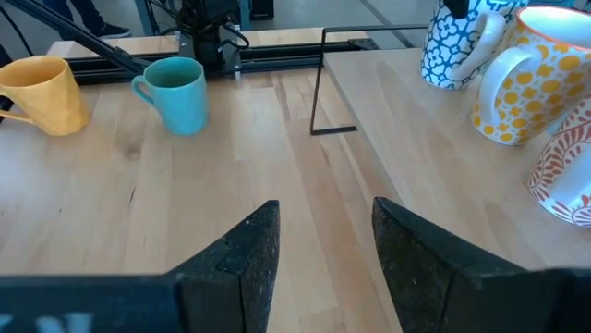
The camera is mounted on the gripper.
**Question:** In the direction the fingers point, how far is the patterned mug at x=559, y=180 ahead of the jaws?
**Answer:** 12.0 centimeters along the approach axis.

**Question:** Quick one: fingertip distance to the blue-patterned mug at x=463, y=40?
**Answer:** The fingertips are 31.0 centimeters from the blue-patterned mug at x=463, y=40.

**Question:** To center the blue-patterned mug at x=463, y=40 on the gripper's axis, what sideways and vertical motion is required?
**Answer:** The sideways and vertical offset from the gripper's axis to the blue-patterned mug at x=463, y=40 is 16.7 centimeters to the right and 6.9 centimeters up.

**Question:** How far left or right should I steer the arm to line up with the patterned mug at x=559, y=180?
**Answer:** 19.5 centimeters to the right.

